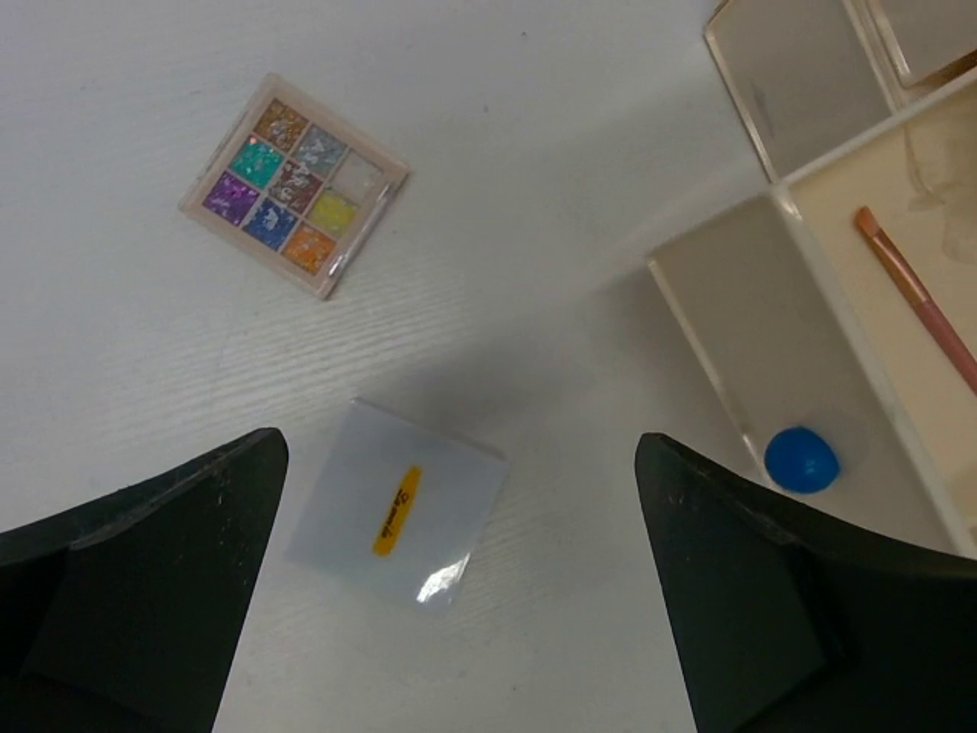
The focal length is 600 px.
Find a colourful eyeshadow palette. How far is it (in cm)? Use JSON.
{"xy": [296, 187], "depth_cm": 25.9}
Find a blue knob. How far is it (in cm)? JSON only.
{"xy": [802, 464], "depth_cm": 16.4}
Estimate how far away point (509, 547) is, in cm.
27.5
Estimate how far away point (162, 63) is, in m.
0.253
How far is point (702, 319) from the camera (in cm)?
18.7
